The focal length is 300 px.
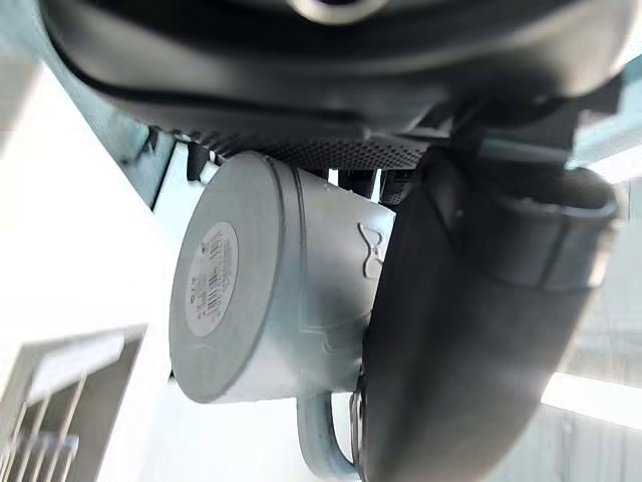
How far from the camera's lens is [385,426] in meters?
0.07

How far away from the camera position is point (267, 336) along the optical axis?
65 millimetres

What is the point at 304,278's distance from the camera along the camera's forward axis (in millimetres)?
68

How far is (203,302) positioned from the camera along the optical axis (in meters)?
0.08

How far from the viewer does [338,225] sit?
0.249 ft

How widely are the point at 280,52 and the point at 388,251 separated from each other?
40 millimetres

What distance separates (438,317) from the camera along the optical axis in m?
0.05

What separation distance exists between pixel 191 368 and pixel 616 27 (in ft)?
0.35

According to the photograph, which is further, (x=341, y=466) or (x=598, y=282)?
(x=341, y=466)

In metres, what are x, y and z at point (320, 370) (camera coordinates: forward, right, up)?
(0.072, -0.003, -0.029)

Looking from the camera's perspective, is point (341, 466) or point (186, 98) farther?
point (341, 466)

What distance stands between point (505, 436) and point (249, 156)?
0.09m

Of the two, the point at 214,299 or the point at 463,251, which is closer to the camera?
the point at 463,251

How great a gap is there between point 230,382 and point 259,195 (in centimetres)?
4.5

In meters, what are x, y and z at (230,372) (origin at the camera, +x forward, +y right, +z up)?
(0.068, -0.024, -0.027)

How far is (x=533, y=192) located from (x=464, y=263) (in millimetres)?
14

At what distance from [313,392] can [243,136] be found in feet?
0.22

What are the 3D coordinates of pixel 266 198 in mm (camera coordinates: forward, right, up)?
(73, -16, 13)

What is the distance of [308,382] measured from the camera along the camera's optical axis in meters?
0.07

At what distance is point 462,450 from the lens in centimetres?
6.3

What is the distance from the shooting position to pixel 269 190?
7.2 cm
